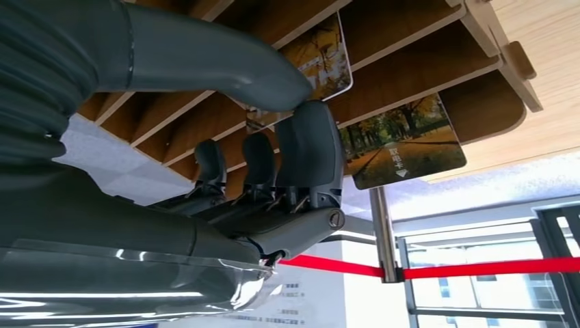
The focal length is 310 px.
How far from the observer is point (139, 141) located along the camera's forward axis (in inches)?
8.21

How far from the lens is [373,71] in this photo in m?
0.157
